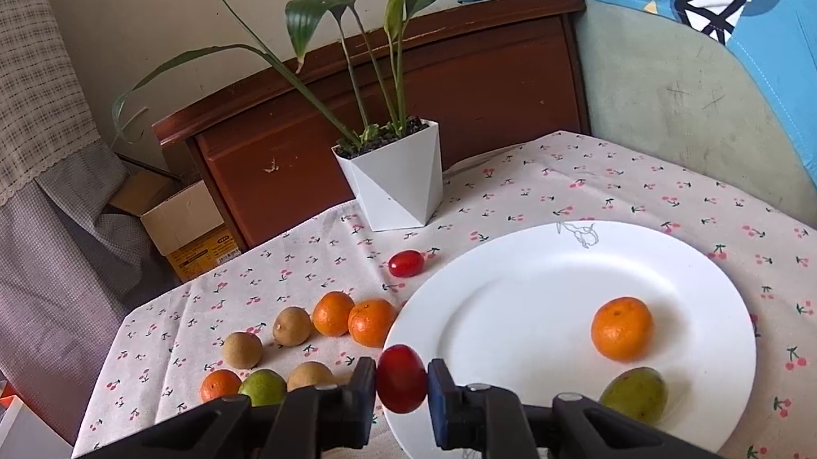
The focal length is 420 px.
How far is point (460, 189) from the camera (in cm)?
43.0
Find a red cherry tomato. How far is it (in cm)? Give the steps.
Location: (399, 369)
Opposite edges: (401, 344), (401, 413)
Apparent size = 413 - 344 = 69 px
Physical size ~ 2.2 cm
Distance from the camera = focal length * physical size / apparent size = 420 * 2.2 / 69 = 13.4 cm
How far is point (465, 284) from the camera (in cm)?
27.1
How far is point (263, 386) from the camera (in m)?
0.225
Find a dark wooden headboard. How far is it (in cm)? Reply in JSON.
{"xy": [493, 69], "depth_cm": 42.2}
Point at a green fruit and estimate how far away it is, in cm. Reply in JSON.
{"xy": [637, 392], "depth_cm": 14.5}
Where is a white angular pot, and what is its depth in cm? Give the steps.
Location: (396, 181)
Opposite edges: (355, 194), (441, 167)
Apparent size = sqrt((441 - 355)**2 + (194 - 167)**2) = 90 px
Physical size ~ 8.2 cm
Distance from the camera = focal length * physical size / apparent size = 420 * 8.2 / 90 = 38.3 cm
